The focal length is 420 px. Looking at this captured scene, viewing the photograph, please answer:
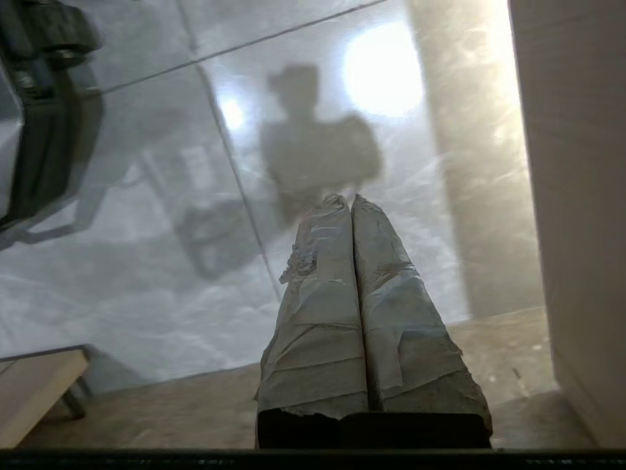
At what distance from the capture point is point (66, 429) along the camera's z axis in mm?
840

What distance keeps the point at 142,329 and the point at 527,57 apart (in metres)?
0.808

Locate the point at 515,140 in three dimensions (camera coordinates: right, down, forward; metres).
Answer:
(0.329, -0.153, 0.689)

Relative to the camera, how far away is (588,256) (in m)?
0.398

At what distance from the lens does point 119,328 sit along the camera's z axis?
86.7 centimetres

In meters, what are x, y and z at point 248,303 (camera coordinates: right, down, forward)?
(-0.129, 0.134, 0.830)

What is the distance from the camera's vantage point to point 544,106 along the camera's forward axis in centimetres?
41.2

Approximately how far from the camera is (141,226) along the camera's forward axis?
790 millimetres

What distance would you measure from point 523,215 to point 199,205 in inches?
22.55

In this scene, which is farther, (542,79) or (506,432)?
(506,432)

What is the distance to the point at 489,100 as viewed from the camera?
669mm

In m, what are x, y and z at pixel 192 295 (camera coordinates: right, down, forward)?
(-0.239, 0.119, 0.832)

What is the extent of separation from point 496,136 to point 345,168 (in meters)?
0.250

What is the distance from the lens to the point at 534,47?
40.2 cm

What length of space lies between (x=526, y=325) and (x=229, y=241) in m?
0.552

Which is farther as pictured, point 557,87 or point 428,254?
point 428,254

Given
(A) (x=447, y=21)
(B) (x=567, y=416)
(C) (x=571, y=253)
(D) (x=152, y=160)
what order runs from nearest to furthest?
1. (C) (x=571, y=253)
2. (B) (x=567, y=416)
3. (A) (x=447, y=21)
4. (D) (x=152, y=160)

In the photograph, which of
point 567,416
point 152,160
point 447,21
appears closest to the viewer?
point 567,416

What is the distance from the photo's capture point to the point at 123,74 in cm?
69.9

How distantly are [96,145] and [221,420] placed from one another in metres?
0.535

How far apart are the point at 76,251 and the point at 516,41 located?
31.59 inches

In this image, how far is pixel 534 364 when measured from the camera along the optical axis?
651mm

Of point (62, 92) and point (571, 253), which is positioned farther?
point (62, 92)
